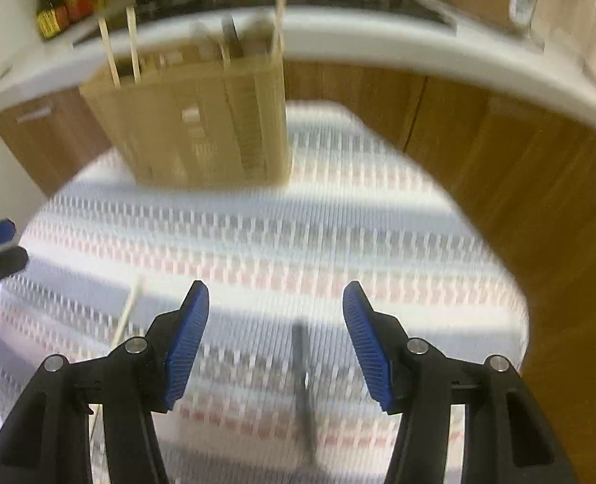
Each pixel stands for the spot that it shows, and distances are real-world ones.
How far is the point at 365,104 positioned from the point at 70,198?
468 mm

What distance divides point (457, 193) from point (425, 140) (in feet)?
0.650

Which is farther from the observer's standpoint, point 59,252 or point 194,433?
point 59,252

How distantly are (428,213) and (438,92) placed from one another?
25.8 centimetres

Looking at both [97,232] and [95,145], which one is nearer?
[97,232]

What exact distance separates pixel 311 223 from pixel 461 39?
1.285ft

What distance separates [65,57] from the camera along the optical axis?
33.2 centimetres

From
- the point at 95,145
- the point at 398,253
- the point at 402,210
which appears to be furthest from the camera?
the point at 95,145

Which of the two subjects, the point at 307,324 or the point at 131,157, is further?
the point at 131,157

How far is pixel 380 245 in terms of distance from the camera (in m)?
0.267

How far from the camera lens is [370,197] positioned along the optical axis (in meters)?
0.294

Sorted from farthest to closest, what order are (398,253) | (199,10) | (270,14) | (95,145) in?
(95,145), (199,10), (270,14), (398,253)

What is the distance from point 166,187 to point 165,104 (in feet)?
0.400

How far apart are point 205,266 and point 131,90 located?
0.169m

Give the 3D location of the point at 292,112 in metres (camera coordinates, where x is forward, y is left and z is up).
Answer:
(0.369, 0.006, 0.174)

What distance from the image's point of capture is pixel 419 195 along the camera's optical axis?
0.963 ft

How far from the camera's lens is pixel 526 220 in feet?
2.234

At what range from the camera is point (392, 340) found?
83 millimetres

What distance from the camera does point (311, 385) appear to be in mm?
210

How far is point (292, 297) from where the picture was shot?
24.6 cm

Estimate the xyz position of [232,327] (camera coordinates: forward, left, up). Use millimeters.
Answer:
(234, 53, -71)

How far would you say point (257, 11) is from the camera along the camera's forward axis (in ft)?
1.128

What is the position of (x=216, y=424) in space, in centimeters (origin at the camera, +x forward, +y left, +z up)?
(19.3, 6.0, -14.6)
